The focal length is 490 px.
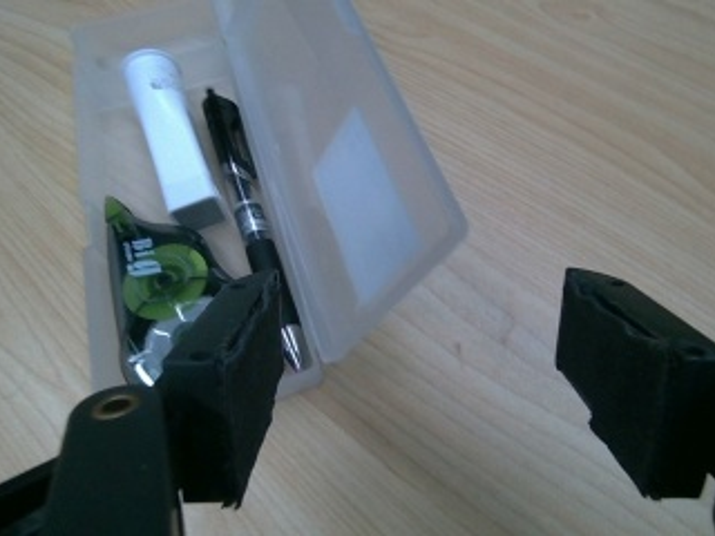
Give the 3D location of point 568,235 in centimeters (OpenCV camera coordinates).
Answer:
(8.7, -1.3, 19.6)

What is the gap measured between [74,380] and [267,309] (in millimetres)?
131

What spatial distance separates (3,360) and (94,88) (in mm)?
143

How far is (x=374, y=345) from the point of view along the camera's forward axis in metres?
0.180

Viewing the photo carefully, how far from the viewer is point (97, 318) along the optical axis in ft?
0.632

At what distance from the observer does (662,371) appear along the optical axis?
0.217ft

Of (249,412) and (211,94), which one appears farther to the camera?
(211,94)

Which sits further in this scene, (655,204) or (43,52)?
(43,52)

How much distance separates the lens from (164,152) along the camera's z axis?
0.665ft

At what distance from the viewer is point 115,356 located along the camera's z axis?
185 mm

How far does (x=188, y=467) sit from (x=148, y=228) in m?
0.141

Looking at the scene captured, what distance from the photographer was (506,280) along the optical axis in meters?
0.189

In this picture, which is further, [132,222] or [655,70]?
[655,70]

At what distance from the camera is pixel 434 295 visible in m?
0.188

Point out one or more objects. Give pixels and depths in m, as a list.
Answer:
- green correction-tape dispenser (159, 282): 0.180 m
- white tube (173, 135): 0.207 m
- black pen (246, 217): 0.196 m

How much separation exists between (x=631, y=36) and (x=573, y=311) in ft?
0.763

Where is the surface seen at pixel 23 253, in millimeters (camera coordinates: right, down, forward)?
(-140, -6, 209)

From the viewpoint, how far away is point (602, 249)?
0.632 feet
